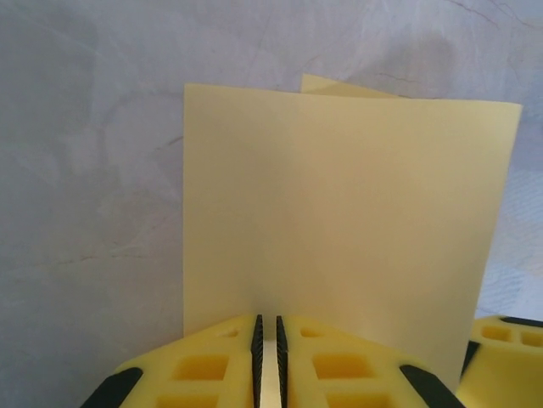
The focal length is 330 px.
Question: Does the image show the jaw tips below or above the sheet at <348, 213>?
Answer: below

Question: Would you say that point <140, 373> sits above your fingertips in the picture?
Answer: nope

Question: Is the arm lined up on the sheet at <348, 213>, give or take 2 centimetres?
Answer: nope

